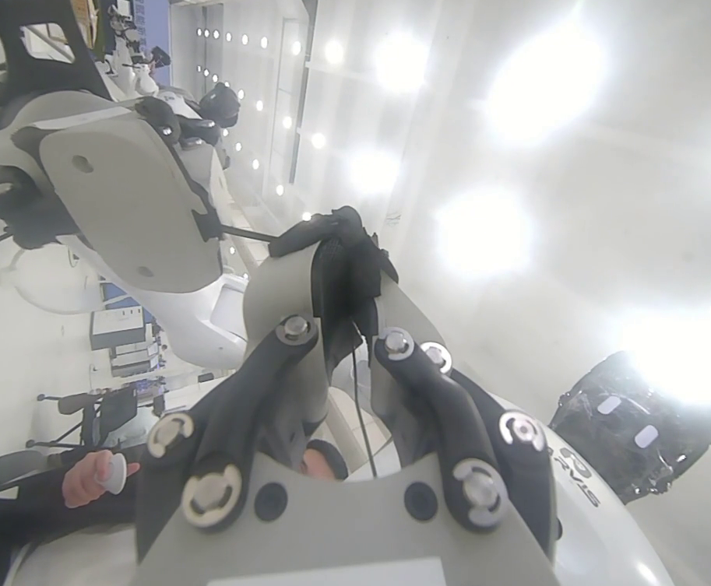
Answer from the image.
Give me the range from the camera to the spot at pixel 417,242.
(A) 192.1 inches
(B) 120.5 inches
(A) 192.1 inches
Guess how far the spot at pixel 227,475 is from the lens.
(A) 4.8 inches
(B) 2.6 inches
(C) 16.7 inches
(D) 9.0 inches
(B) 2.6 inches
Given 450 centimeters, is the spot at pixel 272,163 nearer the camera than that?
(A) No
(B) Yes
(A) No
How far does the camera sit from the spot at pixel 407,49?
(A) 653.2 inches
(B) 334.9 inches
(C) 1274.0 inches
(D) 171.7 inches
(D) 171.7 inches
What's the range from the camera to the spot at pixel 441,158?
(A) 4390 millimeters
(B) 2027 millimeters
(A) 4390 millimeters
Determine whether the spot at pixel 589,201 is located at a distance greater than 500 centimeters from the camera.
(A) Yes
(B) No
(B) No
